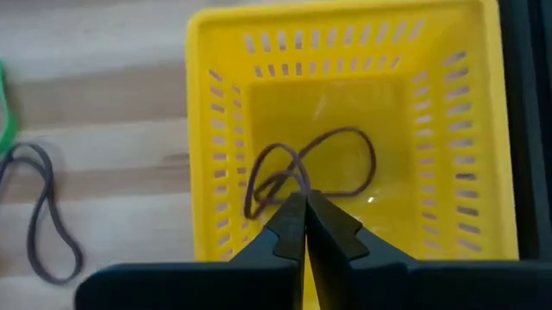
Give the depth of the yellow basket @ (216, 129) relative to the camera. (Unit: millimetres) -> 118 millimetres
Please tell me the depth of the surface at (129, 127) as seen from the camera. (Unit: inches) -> 6.5 inches
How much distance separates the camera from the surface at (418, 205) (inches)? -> 5.9 inches
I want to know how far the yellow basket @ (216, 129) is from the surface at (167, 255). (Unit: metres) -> 0.091 metres
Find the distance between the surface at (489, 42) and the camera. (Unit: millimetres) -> 101 millimetres
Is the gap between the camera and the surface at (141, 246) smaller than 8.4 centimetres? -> no
